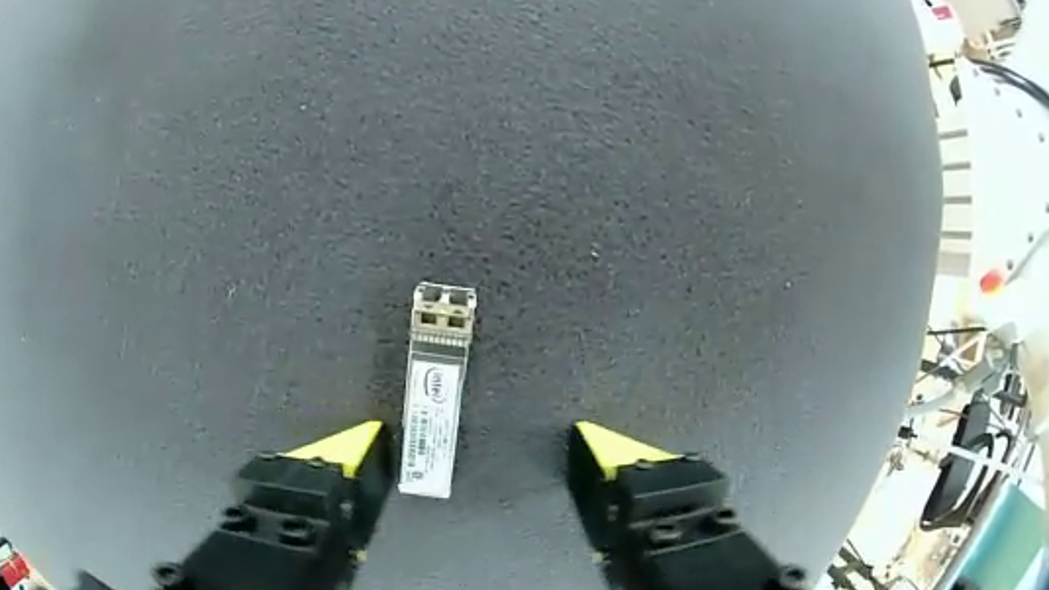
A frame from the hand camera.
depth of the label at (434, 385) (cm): 9.1
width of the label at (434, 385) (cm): 1.2
